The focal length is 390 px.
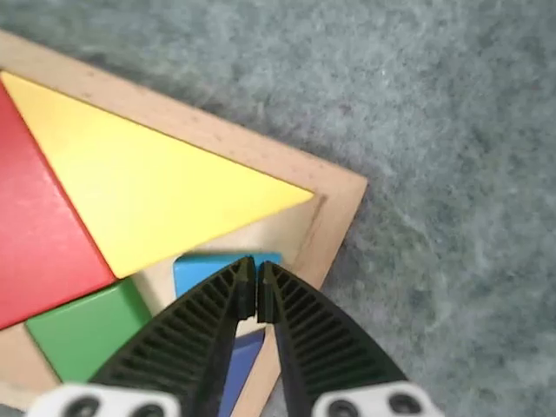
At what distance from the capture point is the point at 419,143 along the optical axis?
12.9 cm

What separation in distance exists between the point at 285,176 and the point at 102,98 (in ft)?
0.20

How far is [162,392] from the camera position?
7.6 cm

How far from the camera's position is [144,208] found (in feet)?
0.41

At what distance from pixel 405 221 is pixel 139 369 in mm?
94

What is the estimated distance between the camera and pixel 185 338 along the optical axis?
9.1cm

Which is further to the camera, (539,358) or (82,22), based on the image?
(539,358)

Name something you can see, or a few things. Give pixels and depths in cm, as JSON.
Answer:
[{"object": "yellow triangle", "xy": [148, 193], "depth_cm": 12.4}]

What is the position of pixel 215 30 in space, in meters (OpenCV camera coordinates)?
(-0.022, -0.054, 0.120)

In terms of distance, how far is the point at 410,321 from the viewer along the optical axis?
144 mm

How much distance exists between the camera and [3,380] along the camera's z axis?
14.0cm

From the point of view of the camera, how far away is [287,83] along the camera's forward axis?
0.406 ft

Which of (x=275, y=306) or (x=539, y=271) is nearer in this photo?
(x=275, y=306)

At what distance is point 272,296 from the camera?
11.5cm

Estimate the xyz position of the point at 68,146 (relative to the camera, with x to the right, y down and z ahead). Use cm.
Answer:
(-6.7, -1.9, 12.1)

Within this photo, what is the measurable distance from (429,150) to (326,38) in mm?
49

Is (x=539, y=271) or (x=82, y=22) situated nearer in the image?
(x=82, y=22)
